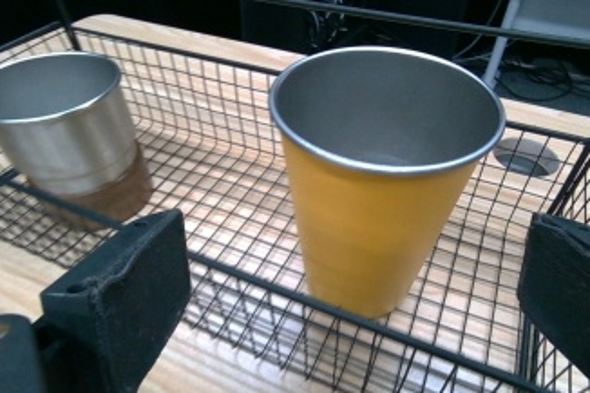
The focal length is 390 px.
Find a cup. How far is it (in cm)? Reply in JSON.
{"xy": [388, 118], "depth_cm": 19.5}
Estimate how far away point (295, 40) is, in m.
1.42
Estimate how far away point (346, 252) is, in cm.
15.7
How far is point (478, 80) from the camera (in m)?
0.16
